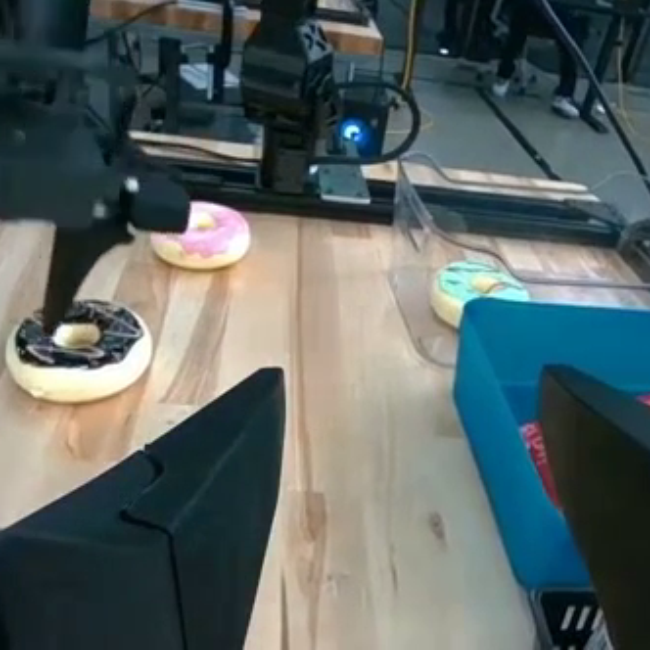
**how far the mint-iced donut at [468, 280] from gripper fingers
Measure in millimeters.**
About 405 mm.

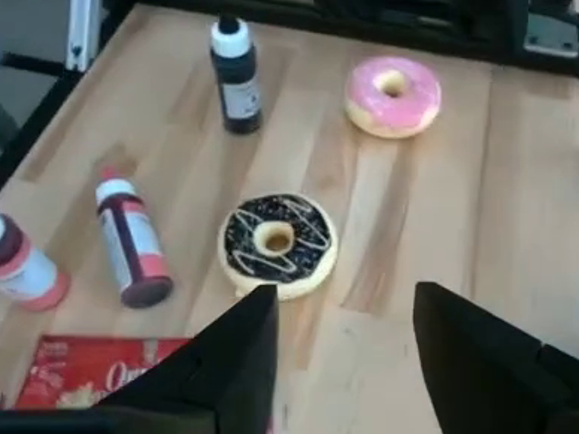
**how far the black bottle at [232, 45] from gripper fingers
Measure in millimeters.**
About 285 mm.

